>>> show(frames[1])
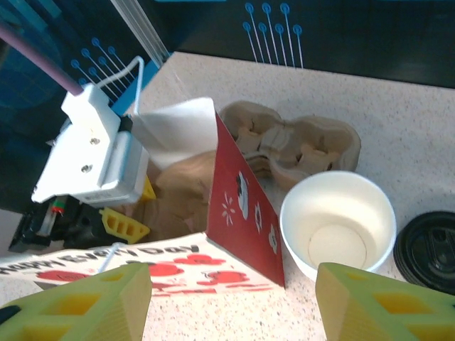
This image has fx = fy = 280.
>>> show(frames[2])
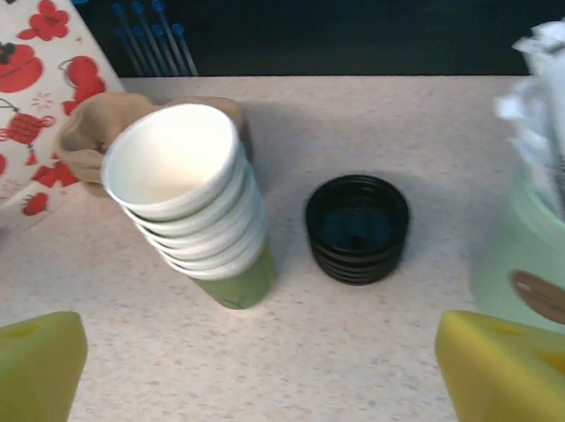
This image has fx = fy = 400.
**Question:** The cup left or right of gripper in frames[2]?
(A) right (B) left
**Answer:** B

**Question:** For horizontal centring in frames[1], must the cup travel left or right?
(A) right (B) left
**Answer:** B

